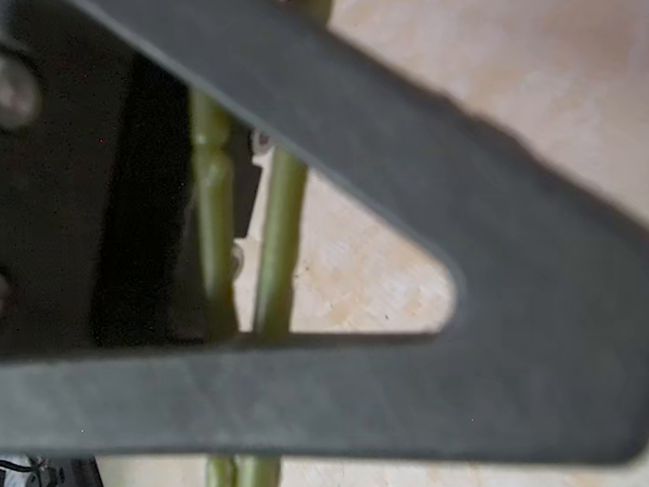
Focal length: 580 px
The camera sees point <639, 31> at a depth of 32.7 centimetres.
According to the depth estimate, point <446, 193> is 4.8 centimetres from the camera.
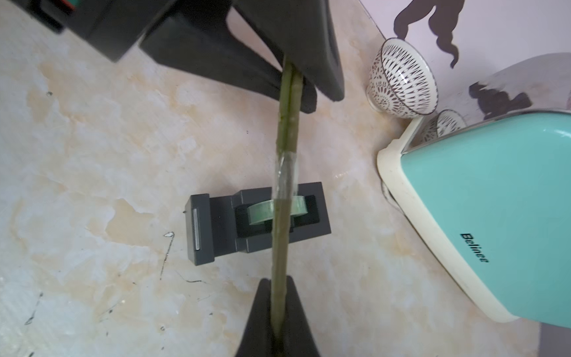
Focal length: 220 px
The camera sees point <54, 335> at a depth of 14.6 centimetres.
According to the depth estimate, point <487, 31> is 37.4 centimetres from the camera.
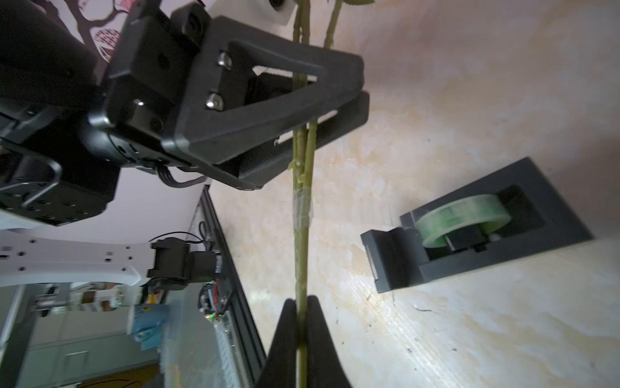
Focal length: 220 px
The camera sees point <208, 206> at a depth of 66.5 centimetres.
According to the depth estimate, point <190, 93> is 9.9 centimetres from the camera.
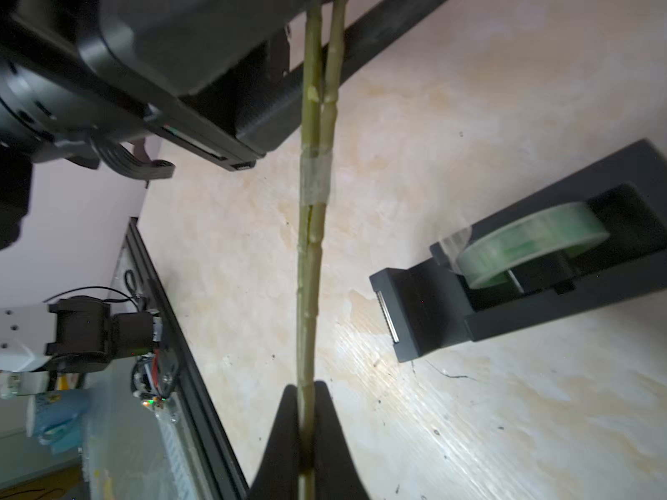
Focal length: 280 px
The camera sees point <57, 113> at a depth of 8.7 centimetres.
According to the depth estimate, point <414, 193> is 20.7 centimetres from the camera.
